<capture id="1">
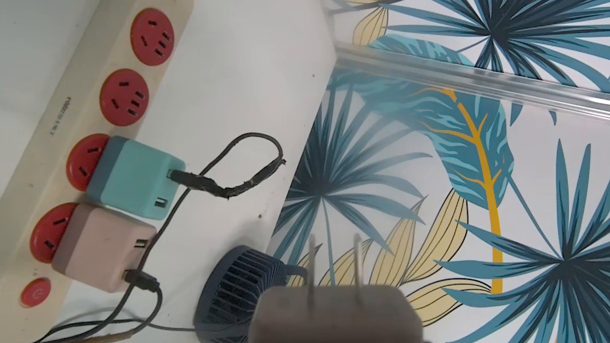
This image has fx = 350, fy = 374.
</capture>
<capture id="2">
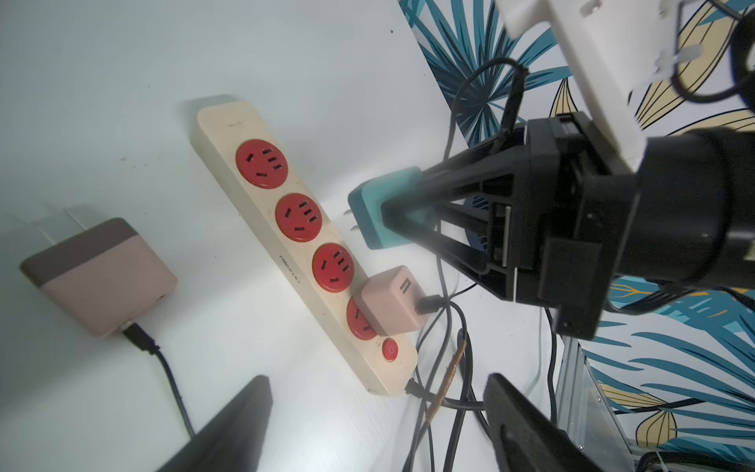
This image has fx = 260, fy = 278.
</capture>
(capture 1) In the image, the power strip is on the left.
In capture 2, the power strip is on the left.
